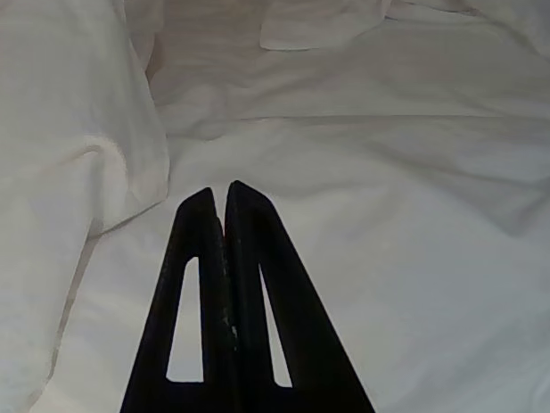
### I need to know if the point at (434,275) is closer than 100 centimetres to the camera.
Yes.

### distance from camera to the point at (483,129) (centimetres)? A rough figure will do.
46 centimetres.

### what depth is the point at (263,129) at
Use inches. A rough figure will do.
19 inches.

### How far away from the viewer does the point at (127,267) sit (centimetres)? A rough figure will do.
40 centimetres.

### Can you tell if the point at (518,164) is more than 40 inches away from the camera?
No.

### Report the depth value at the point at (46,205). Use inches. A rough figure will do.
13 inches.

